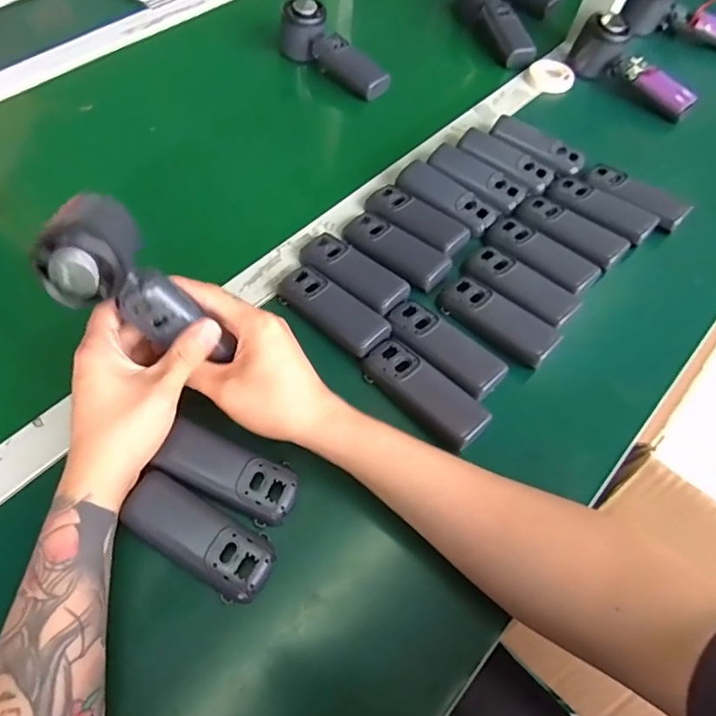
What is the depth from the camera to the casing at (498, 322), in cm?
44.8
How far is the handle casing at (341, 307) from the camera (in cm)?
44.7
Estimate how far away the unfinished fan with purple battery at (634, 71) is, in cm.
63.5
